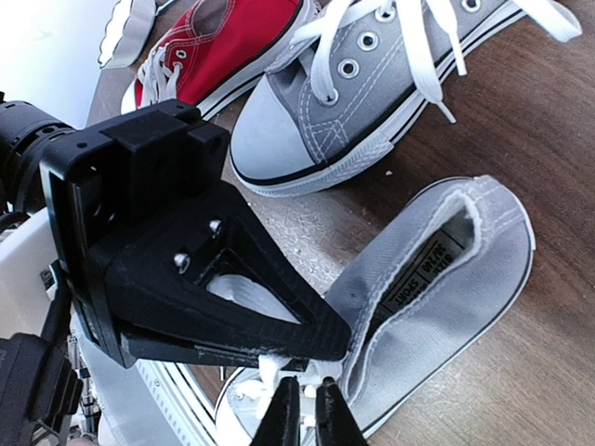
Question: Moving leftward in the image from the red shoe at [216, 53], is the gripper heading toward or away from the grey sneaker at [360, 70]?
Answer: away from

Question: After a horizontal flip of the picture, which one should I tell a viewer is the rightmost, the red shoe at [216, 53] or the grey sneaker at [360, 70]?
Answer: the red shoe

